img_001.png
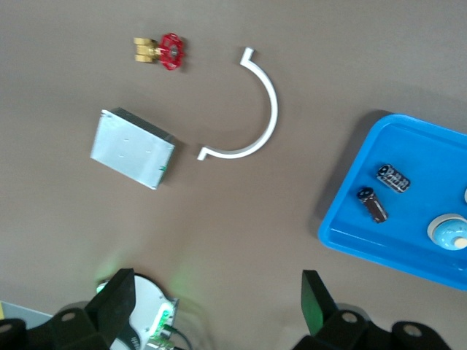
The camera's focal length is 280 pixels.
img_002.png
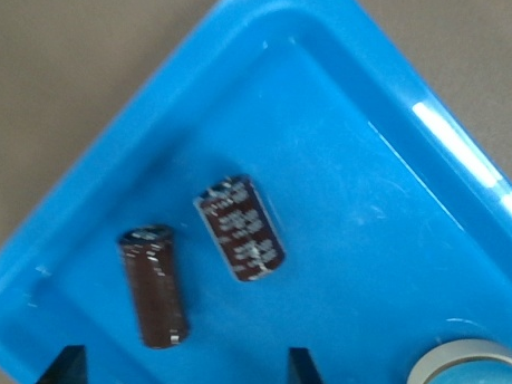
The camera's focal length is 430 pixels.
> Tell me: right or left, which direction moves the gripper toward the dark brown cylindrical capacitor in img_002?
Left.
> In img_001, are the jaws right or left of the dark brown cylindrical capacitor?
Left.
